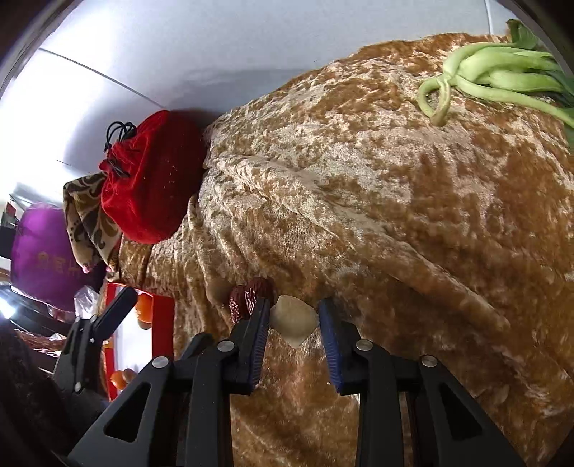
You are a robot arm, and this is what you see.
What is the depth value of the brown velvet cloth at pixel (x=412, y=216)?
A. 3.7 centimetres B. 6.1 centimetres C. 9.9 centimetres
C
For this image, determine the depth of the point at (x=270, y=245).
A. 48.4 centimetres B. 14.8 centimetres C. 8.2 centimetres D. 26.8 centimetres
B
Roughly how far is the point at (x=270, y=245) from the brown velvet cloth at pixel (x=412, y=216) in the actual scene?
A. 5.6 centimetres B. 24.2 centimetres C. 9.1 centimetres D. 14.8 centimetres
C
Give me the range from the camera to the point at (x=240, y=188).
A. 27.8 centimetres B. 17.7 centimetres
B
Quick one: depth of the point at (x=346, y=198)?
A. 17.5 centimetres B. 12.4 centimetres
B
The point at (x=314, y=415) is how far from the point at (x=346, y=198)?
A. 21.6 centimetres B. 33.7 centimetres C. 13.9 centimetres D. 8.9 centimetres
C
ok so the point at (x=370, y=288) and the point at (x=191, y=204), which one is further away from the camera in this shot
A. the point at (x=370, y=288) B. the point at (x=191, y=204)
B
